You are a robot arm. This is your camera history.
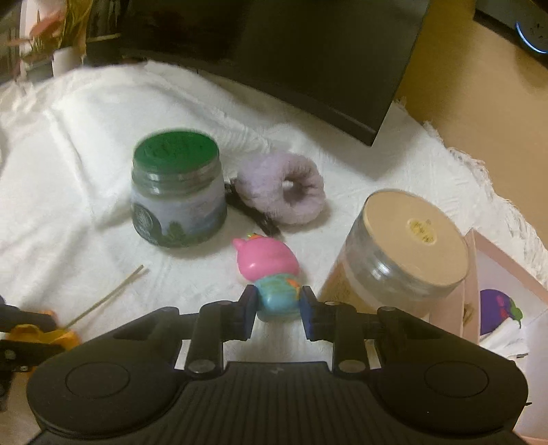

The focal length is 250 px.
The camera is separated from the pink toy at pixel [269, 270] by fifteen centimetres.
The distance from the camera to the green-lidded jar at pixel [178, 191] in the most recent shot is seventeen centimetres.
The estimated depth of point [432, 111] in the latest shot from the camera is twenty-eight centimetres.
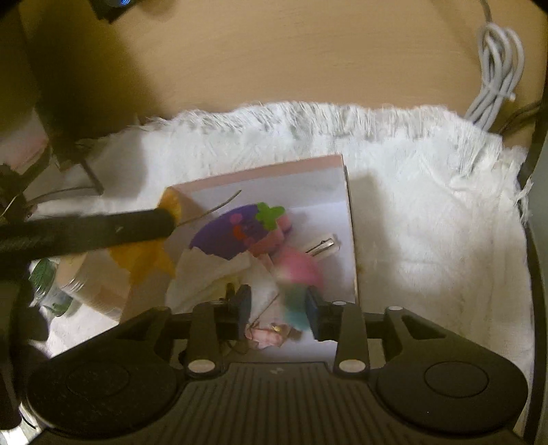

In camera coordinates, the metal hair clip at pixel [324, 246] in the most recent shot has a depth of twenty-five centimetres.
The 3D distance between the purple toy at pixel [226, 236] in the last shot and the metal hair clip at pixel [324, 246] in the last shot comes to ten centimetres.
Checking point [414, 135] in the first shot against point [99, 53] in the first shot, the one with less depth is point [414, 135] in the first shot.
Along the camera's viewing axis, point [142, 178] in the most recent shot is thirty-five centimetres out.
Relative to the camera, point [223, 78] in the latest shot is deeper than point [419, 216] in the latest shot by four centimetres.
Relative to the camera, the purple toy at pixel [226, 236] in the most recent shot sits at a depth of twenty-five centimetres.
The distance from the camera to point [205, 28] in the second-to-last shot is thirty centimetres.
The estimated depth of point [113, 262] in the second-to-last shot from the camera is nineteen centimetres.
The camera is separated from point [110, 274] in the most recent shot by twenty-three centimetres.
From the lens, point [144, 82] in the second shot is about thirty centimetres away.
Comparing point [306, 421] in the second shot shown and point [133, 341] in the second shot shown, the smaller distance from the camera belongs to point [306, 421] in the second shot shown.
